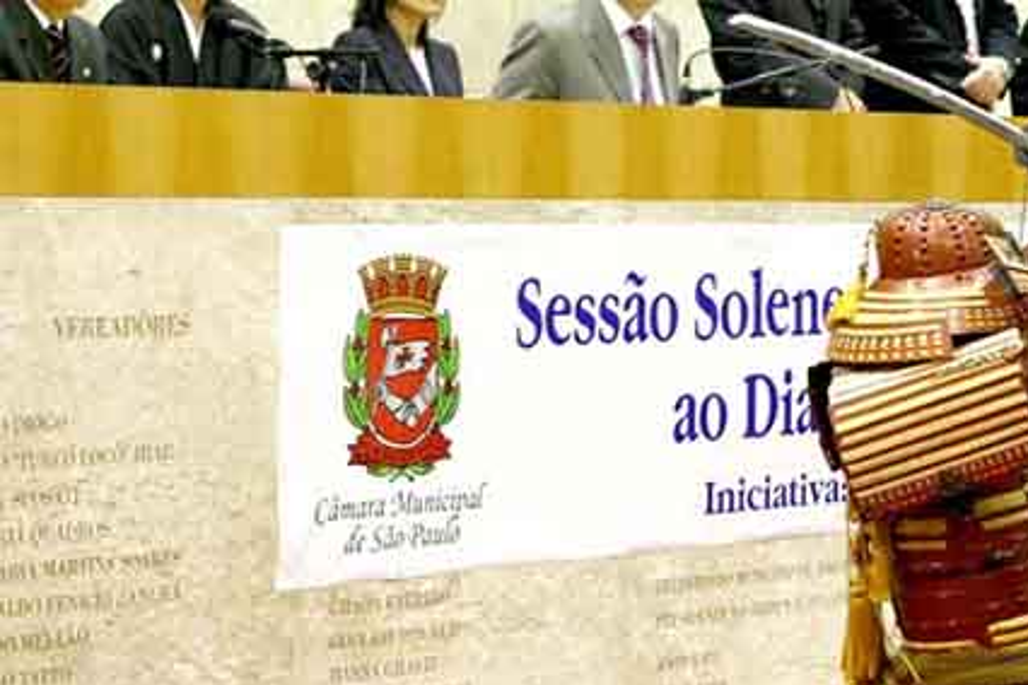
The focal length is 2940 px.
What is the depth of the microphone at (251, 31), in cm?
767.6
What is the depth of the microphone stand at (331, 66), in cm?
792.2
